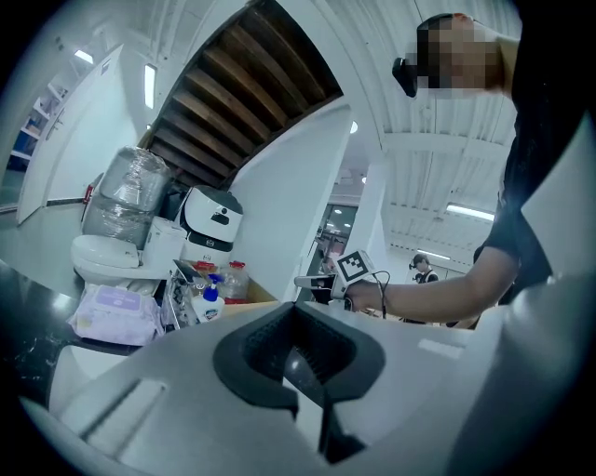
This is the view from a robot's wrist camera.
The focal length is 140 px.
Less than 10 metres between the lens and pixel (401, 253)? Yes.
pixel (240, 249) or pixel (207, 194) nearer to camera pixel (207, 194)
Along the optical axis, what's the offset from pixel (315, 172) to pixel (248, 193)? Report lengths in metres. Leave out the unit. 0.57
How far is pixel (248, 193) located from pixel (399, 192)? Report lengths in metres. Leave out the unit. 2.82
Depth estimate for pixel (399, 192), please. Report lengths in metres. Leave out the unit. 2.43
